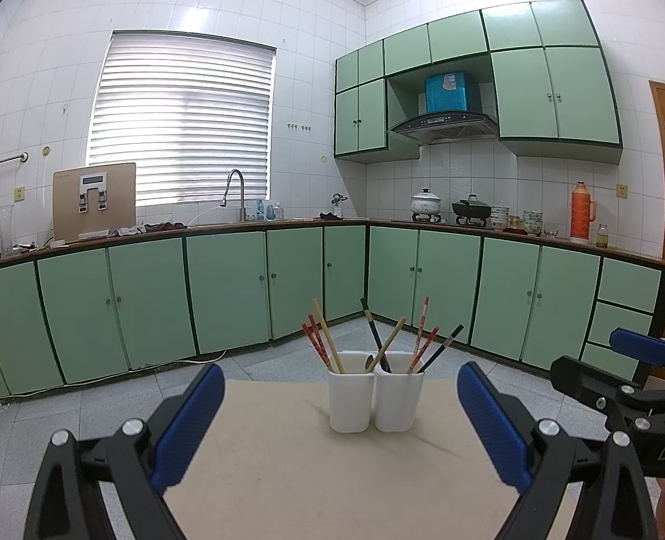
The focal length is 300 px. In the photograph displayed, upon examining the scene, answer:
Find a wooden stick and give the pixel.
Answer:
(390, 340)

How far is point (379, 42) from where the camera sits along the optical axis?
202.0cm

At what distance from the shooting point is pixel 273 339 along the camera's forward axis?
1976mm

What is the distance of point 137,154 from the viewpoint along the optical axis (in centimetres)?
162.1

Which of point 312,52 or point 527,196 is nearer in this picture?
point 527,196

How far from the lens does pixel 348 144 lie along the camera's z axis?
8.214ft

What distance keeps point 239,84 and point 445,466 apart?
2598 mm

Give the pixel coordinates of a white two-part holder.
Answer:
(375,398)

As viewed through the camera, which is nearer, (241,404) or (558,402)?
(241,404)

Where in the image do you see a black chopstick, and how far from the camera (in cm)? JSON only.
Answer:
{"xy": [441, 348], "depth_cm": 38.8}

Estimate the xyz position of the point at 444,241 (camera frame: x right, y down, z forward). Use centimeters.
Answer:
(71.2, -18.8, 180.3)

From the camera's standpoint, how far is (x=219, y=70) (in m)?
1.844

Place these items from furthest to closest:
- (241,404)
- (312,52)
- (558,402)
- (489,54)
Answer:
1. (312,52)
2. (489,54)
3. (558,402)
4. (241,404)

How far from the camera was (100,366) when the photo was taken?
3.895 ft

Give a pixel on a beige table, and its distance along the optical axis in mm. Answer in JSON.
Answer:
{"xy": [340, 501], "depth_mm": 299}

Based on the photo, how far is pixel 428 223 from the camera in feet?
6.332

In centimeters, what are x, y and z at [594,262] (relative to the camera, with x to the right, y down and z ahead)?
(132.3, -6.3, 107.0)

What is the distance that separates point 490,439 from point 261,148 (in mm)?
2465

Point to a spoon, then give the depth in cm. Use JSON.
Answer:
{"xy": [369, 362], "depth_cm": 42.7}

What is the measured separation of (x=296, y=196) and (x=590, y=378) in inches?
99.92

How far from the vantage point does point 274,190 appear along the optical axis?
2362 mm

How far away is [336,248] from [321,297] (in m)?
0.367
